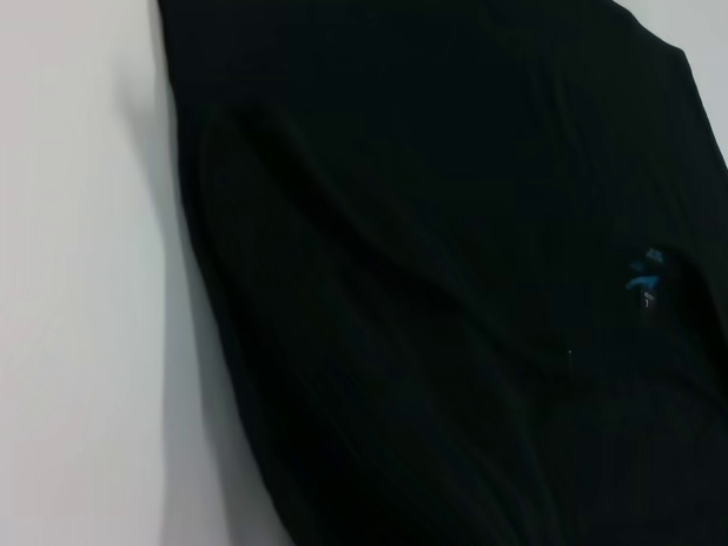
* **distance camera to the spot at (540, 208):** 36.8 centimeters.
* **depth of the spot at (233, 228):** 22.2 centimeters.
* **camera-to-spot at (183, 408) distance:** 19.6 centimeters.
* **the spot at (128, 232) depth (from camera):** 20.3 centimeters.
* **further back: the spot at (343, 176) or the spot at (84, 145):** The spot at (343, 176).
